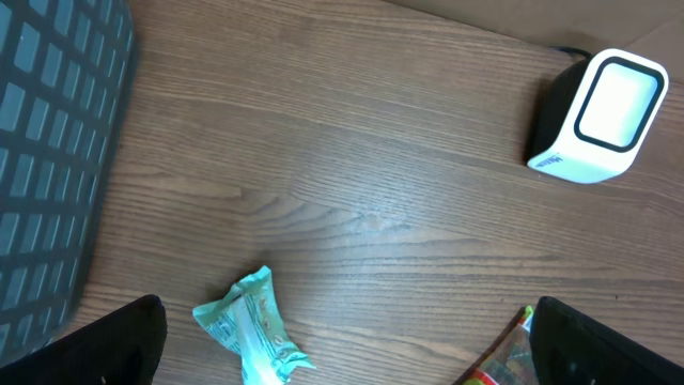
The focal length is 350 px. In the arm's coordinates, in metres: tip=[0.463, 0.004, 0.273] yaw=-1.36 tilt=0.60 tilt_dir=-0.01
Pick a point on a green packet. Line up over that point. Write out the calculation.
Green packet: pixel (241, 320)
Spot straight below the gripper: (303, 258)
Error right in the image: about -0.056 m
Error up in the image: about -0.053 m
Image right, in the arm's axes = (cos(yaw), sin(yaw)) = (cos(-1.36), sin(-1.36)) = (0.209, -0.978)
Image up, in the arm's axes = (-sin(yaw), cos(yaw)) = (0.978, 0.209)
Move = error right * image right + error up * image up = -0.056 * (0.209, -0.978) + (-0.053) * (0.978, 0.209) = (-0.064, 0.044) m
Goal = tip + move = (0.463, 0.004) + (-0.064, 0.044) = (0.399, 0.048) m
Length of the move = sqrt((-0.064)^2 + 0.044^2) = 0.078 m
Lined up before moving (within 0.02 m)? 0.078 >= 0.02, so no
